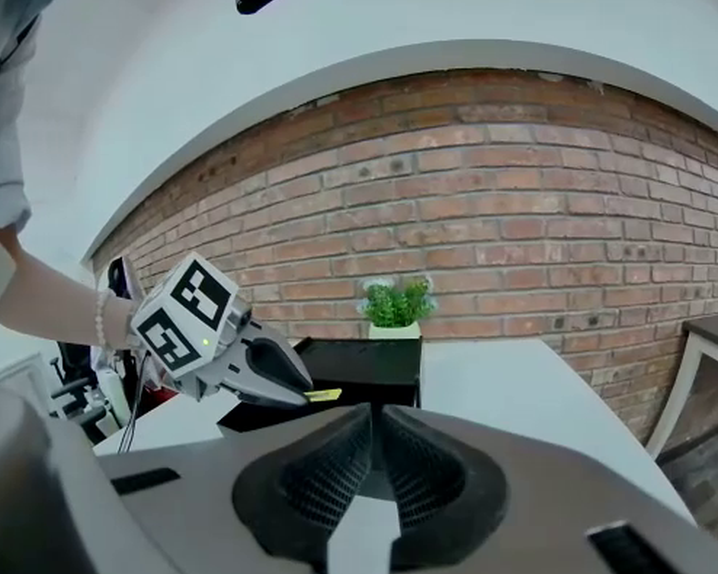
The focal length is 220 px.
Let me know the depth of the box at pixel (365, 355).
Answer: Approximately 14.5 in.
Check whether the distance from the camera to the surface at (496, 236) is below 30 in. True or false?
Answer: true
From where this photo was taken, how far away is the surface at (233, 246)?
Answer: 27.9 in, roughly.
